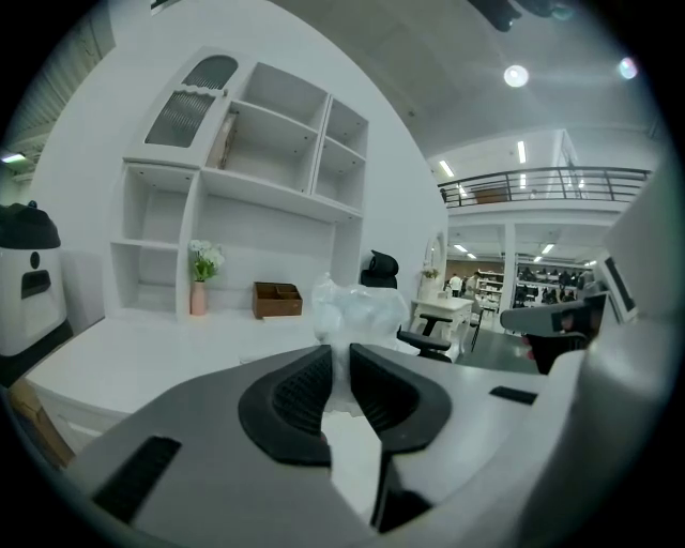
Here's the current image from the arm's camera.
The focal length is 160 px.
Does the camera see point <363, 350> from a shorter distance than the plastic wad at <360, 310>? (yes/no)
yes
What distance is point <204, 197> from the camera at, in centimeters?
~49.1 cm
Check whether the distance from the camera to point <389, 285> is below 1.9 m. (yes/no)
yes
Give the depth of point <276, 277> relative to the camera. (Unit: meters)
~0.760 m
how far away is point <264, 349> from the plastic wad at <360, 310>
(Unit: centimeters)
~38.5 cm
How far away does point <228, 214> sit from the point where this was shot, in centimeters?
~59.6 cm
